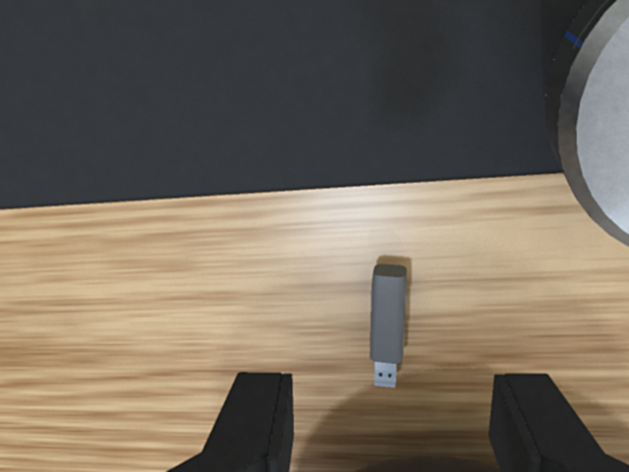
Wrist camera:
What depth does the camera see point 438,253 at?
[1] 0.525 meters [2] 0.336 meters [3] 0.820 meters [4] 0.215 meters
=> 4
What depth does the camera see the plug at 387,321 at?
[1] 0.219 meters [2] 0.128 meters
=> 1
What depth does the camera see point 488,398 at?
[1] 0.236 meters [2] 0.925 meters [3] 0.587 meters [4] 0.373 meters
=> 1
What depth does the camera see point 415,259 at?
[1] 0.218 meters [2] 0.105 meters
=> 1
